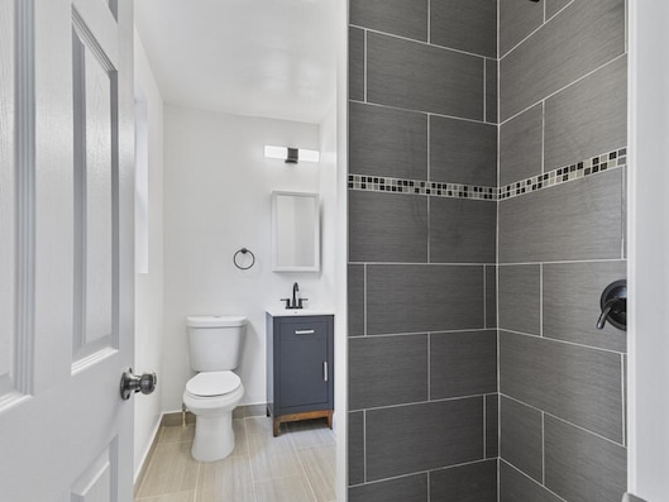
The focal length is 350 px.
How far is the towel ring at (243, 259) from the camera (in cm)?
293.5
